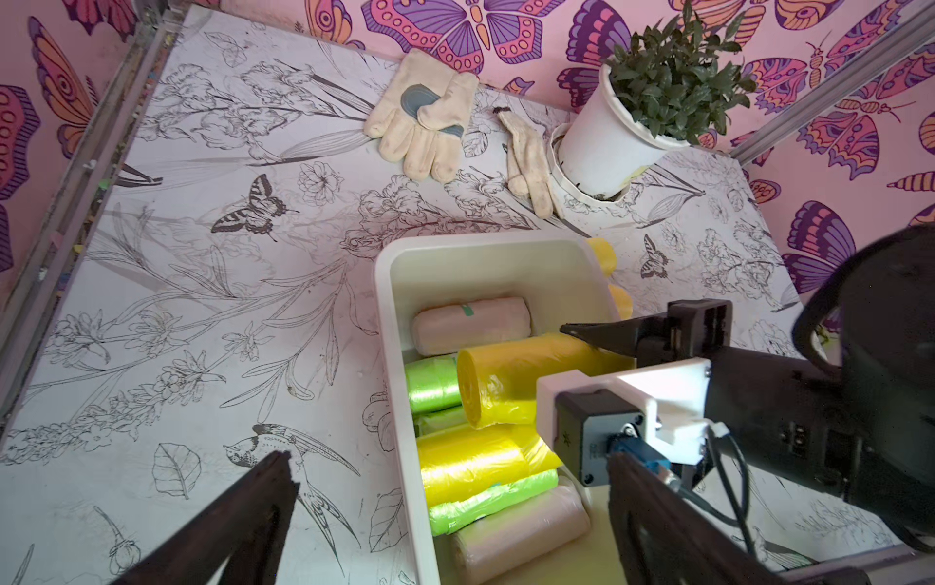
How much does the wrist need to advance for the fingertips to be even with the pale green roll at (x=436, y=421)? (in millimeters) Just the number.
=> 165
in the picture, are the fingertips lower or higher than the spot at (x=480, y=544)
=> higher
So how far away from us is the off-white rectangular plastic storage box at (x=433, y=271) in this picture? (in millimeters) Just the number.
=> 302
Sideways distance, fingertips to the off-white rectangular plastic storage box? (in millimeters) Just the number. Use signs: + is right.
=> -17
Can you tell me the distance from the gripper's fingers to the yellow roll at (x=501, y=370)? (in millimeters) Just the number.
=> 138
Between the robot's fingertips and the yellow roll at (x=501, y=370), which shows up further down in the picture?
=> the robot's fingertips
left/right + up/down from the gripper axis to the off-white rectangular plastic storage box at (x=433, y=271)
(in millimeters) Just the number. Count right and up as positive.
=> (-17, -36)
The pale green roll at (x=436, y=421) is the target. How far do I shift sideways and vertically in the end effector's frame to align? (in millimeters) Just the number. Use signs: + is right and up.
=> (-15, -163)
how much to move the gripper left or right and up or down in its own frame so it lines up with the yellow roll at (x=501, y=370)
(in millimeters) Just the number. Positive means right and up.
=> (34, -64)
